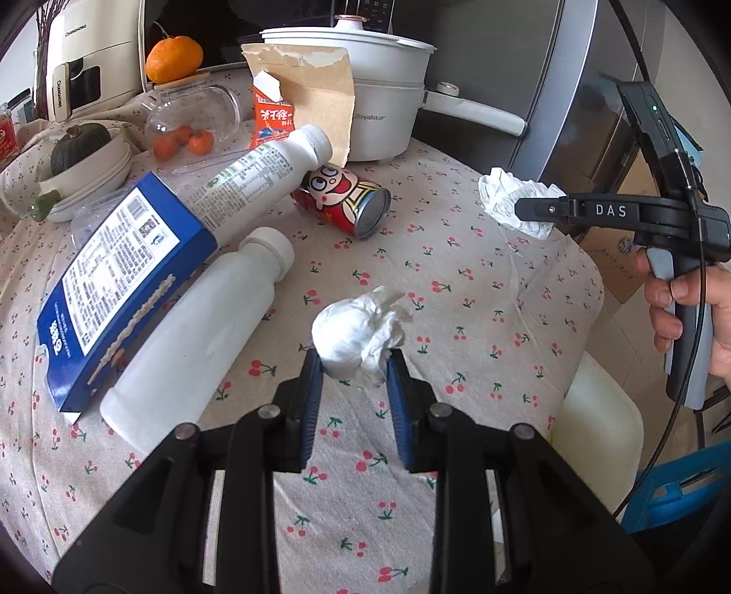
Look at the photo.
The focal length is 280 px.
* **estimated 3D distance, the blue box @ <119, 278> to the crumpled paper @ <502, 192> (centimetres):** 28.7
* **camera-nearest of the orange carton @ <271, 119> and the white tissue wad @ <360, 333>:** white tissue wad
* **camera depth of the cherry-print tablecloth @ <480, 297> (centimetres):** 22.1
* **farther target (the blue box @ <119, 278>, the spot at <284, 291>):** spot at <284, 291>
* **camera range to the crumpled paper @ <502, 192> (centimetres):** 20.8
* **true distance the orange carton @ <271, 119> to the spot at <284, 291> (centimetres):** 22.3
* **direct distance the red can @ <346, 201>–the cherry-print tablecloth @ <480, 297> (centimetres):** 13.7
